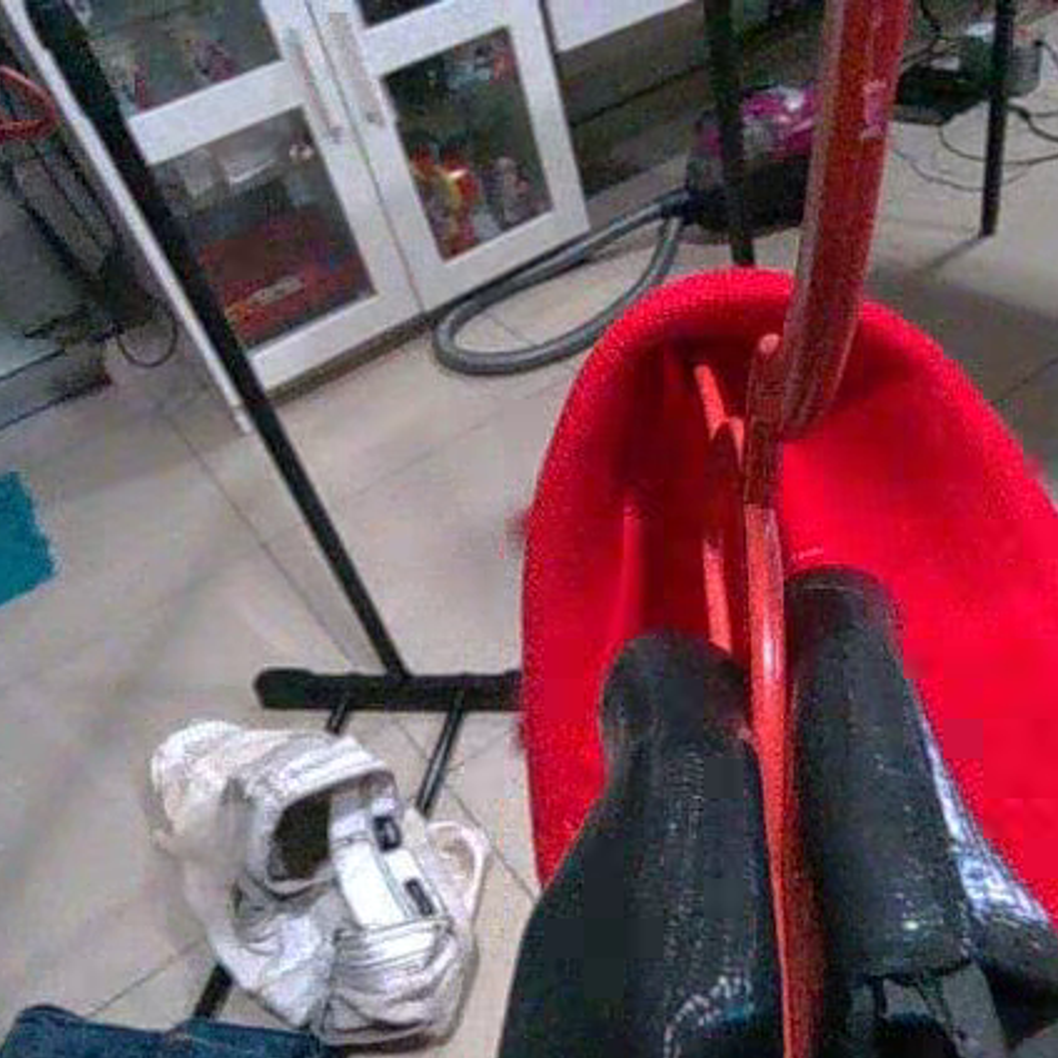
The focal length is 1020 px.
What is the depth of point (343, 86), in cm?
141.7
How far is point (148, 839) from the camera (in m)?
1.066
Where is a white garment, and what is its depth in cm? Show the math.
Pixel: (333, 899)
Edges: (295, 1025), (328, 735)
Apparent span = √((328 − 295)² + (1025 − 735)²) = 292 px
True span ≈ 25.1 cm
Depth = focal length × true span / apparent span = 1020 × 25.1 / 292 = 87.7 cm
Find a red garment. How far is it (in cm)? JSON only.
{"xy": [1031, 672], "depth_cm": 14.1}
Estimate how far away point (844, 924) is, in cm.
6.3
